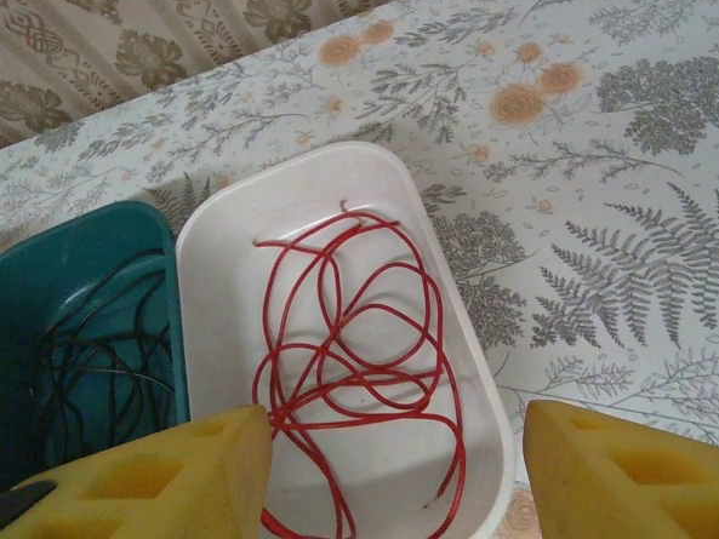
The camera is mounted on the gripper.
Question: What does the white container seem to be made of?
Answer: It seems to be made of smooth plastic.

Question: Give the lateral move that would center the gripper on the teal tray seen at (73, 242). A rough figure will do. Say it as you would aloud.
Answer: Left: twenty-three centimetres.

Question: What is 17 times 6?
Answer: 102

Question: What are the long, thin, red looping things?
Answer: Pieces of red wire or cord

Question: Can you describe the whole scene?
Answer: Two plastic trays sit side by side on a surface covered with a plant-patterned cloth. The white one holds tangled red wires and the teal one holds dark wires. Two yellow gripper fingers reach in from the bottom of the view, and a brown and beige patterned surface shows at the top left.

